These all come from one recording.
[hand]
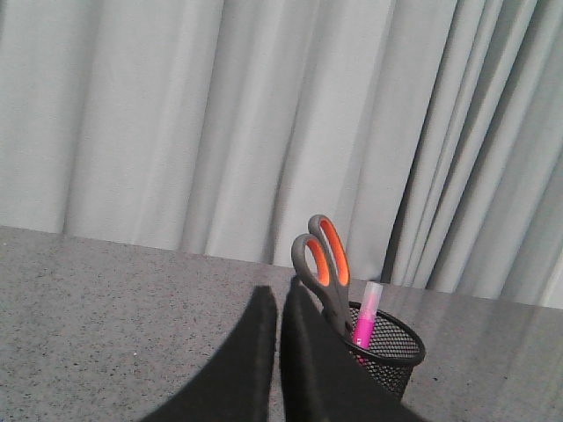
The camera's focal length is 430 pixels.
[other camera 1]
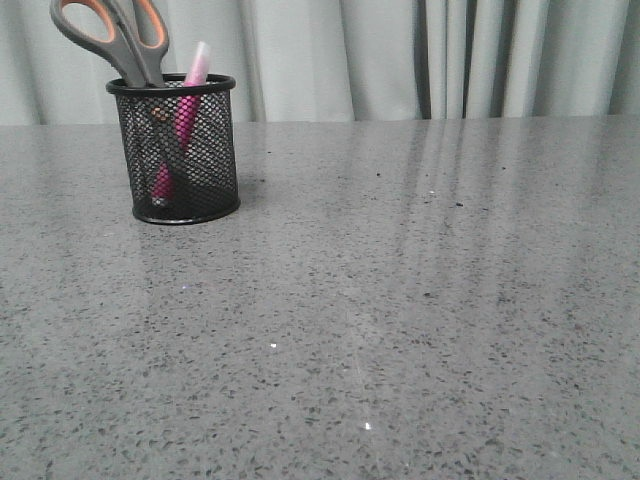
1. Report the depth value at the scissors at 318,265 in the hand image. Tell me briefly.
375mm from the camera.
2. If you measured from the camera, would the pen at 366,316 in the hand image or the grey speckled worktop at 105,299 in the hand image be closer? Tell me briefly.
That's the pen.
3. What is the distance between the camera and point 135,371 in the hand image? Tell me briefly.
Point 135,371 in the hand image sits about 392mm away.
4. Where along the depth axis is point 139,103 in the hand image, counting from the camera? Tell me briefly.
About 601mm from the camera.
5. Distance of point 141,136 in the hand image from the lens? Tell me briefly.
Point 141,136 in the hand image sits about 612mm away.
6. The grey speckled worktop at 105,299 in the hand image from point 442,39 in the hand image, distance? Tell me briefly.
Close to 610mm.
